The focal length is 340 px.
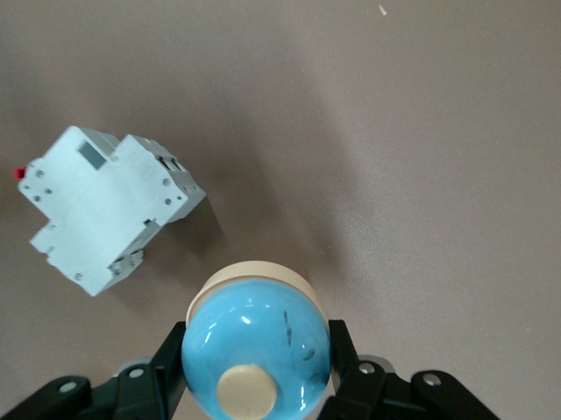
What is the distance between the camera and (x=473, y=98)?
0.616ft

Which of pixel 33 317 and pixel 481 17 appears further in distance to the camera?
pixel 33 317

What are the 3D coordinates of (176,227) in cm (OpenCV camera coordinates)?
(-6.3, 0.9, 20.1)

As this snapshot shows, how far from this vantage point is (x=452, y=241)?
196 millimetres

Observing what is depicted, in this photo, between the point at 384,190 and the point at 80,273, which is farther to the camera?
the point at 384,190

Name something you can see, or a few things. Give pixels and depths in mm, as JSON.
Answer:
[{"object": "white breaker", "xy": [107, 207], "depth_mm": 167}, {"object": "blue bell", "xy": [257, 345], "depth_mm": 115}]

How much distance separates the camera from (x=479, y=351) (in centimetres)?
20.2

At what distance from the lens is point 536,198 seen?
0.192m

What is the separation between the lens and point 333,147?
194mm

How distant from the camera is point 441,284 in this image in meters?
0.199

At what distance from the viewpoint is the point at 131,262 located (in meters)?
0.191

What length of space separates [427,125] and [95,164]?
17.7 centimetres

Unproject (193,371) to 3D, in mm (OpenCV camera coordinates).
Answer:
(-32, 58, 121)

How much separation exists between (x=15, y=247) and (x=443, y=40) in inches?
10.97

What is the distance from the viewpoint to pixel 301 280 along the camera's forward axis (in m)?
0.141

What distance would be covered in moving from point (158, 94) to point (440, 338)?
8.65 inches

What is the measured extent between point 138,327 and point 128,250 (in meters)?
0.060

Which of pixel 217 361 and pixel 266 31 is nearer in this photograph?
pixel 217 361
